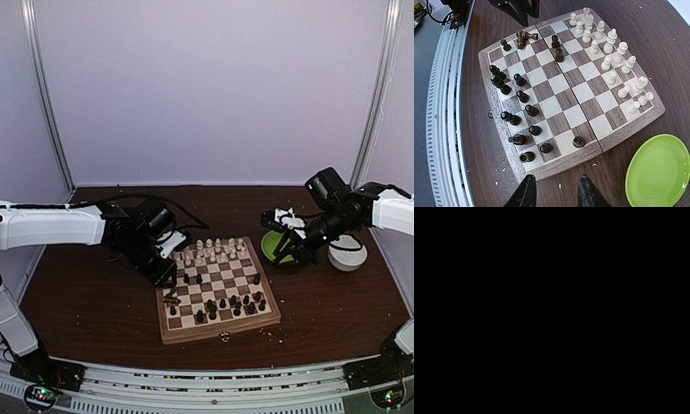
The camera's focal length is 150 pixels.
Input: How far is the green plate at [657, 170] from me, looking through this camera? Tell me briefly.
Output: Depth: 20.1 centimetres.
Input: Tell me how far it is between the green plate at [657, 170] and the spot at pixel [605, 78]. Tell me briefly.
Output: Just about 19.8 centimetres.
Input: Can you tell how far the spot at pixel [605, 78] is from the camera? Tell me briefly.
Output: Maybe 24.0 centimetres.
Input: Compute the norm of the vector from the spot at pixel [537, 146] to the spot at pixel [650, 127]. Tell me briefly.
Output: approx 20.7 centimetres
